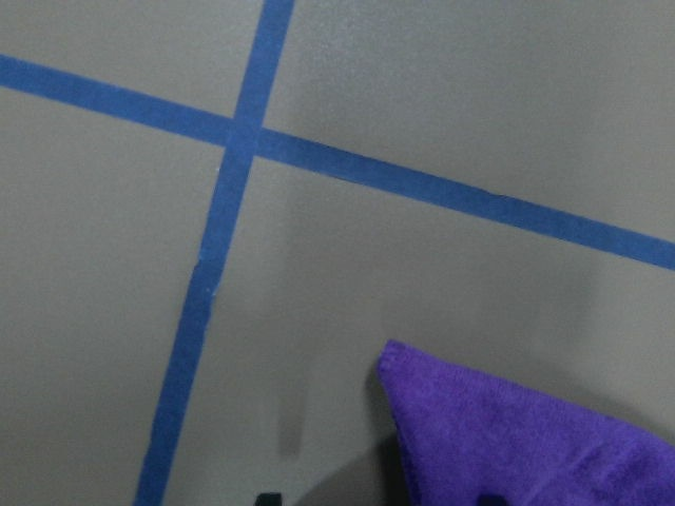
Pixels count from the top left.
Check whether the distance from the camera to the point at (203, 195) is below 10 in.
Answer:
Yes.
Tell me how far it is between the point at (203, 195) and the point at (361, 392). In inches, please. Answer in a sentence.
Answer:
It comes to 3.5 in.
Please report the distance between the lens and the point at (31, 438). In inches, please. Answer in a sentence.
Answer:
The camera is 6.5 in from the point at (31, 438).
Checking: how far is the point at (340, 218) from my camera right now in inches? Tell me briefly.
Answer:
Depth: 6.7 in.
Can you estimate how far the point at (20, 466) is from the point at (349, 138) in inches? Tell me briefly.
Answer:
Roughly 6.3 in.
Report the depth value at the point at (361, 392). In inches, please. Tell me briefly.
Answer:
Somewhere near 6.9 in.
Between the point at (340, 218) and the point at (31, 438), how far is it in inches? Tell me briefly.
Answer:
Somewhere around 5.1 in.
Camera-to-point at (20, 466) range in inches? Answer in a sentence.
Answer:
It's about 6.5 in away.
